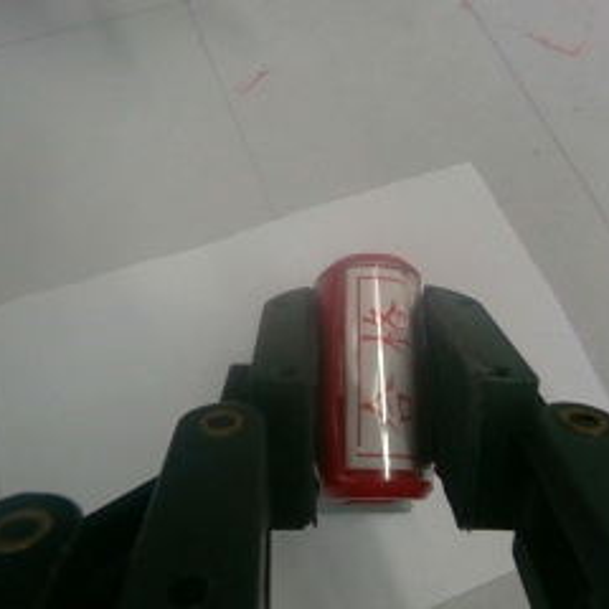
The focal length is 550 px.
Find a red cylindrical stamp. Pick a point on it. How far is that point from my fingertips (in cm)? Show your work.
Where the fingertips would meet: pixel (362, 336), depth ≈ 11.2 cm
Red cylindrical stamp: pixel (369, 285), depth ≈ 9.8 cm
Ahead = object depth - fingertip depth = 9.8 - 11.2 = -1.4 cm
Right of the fingertips ≈ 0.0 cm
Down from the fingertips ≈ -1.0 cm
Distance = √(ahead² + right² + down²) = √((-1.4)² + 0.0² + (-1.0)²) = 1.7 cm
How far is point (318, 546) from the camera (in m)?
0.126
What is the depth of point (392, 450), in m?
0.087
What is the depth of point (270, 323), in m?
0.094
